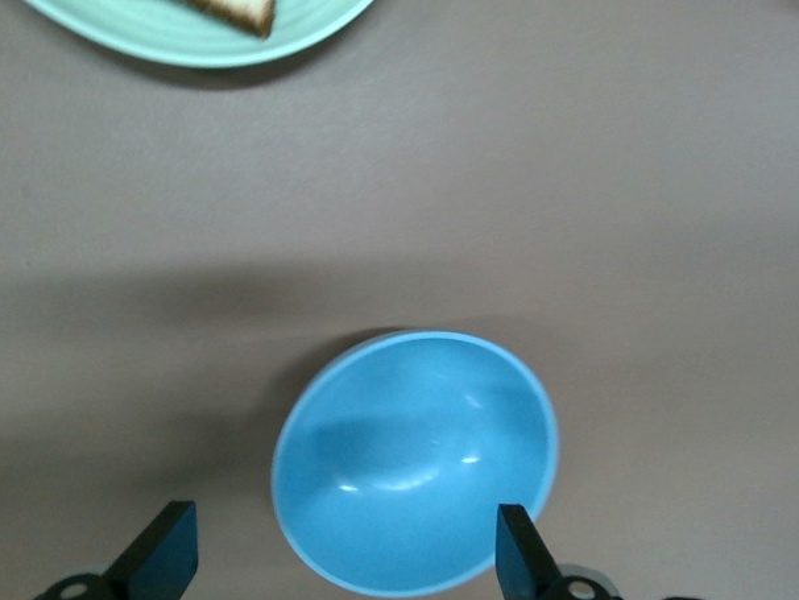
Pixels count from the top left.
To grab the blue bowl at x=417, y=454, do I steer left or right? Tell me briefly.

right

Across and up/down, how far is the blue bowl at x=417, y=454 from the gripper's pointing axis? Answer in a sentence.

Move the gripper 3.0 cm to the right and 2.0 cm down.

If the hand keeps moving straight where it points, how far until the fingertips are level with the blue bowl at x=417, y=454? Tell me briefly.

Looks like 11.5 cm.

